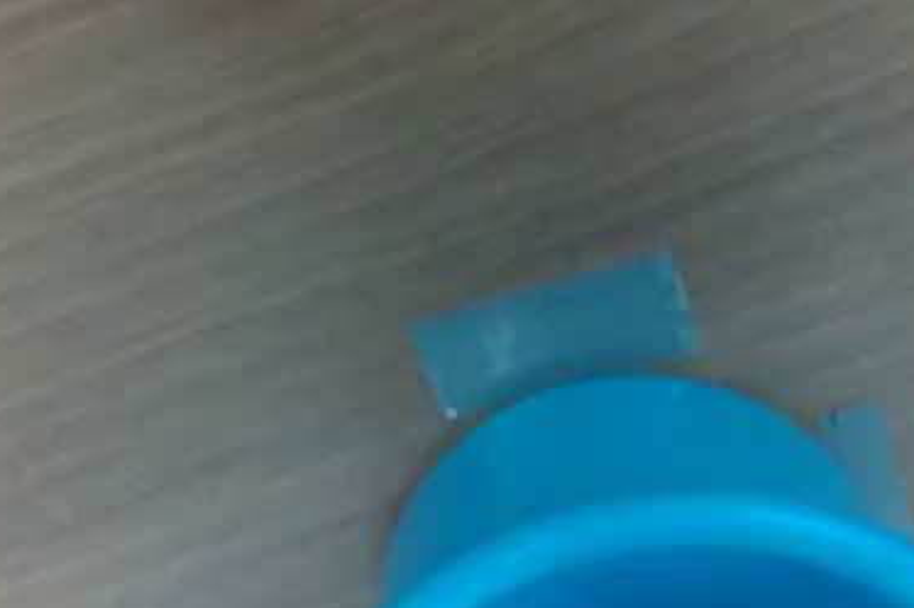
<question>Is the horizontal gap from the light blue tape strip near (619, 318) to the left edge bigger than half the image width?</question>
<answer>Yes</answer>
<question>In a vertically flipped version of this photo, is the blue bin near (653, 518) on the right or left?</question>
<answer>Right</answer>
